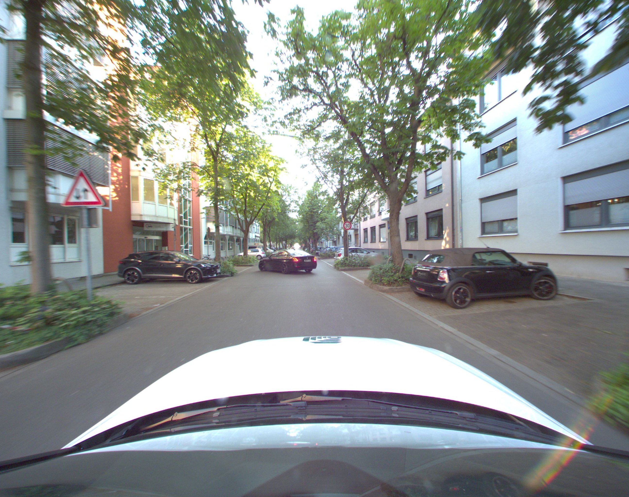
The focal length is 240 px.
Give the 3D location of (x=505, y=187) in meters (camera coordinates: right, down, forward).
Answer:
(8.37, -2.64, 10.57)

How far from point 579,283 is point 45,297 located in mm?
13211

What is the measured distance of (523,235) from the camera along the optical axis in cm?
979

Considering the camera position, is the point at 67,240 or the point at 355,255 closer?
the point at 67,240

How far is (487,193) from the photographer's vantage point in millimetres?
11588

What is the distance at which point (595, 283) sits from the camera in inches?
276

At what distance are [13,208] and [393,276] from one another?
14.1m

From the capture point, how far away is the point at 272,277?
479 inches

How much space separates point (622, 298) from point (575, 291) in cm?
88

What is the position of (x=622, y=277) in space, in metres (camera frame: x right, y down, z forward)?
(9.00, 0.90, 6.97)

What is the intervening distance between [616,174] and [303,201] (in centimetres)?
2914

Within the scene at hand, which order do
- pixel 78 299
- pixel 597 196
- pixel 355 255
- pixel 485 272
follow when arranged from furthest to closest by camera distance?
pixel 355 255
pixel 597 196
pixel 485 272
pixel 78 299

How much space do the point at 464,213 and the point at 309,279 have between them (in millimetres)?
9478

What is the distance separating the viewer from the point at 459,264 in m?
5.83

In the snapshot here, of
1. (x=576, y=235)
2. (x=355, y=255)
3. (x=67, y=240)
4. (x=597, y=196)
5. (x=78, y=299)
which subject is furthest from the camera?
(x=355, y=255)

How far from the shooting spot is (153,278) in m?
10.8

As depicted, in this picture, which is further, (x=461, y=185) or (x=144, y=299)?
(x=461, y=185)

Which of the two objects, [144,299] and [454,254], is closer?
[454,254]

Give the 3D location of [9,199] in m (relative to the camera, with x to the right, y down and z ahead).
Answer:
(-11.22, -1.69, 8.54)

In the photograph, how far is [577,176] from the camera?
312 inches

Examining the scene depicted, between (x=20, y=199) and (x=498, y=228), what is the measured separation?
64.9 feet

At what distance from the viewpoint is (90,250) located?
486cm

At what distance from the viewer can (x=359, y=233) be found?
35428 millimetres
